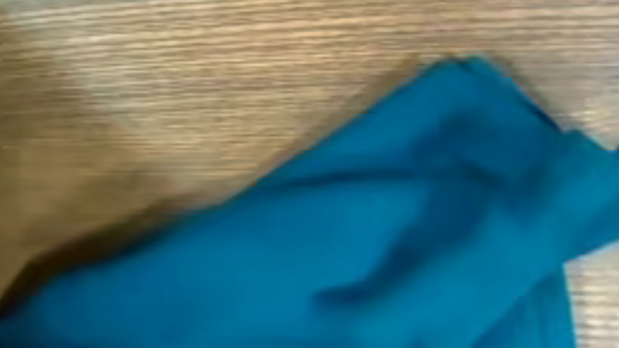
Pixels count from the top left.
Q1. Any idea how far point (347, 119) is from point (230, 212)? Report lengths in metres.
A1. 0.057

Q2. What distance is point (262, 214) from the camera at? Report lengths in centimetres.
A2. 28.1

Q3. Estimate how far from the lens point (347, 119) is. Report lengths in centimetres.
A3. 29.0

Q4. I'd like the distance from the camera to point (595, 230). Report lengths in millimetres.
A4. 275

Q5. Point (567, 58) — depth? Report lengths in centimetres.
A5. 28.4

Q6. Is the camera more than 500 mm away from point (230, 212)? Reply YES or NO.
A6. NO.

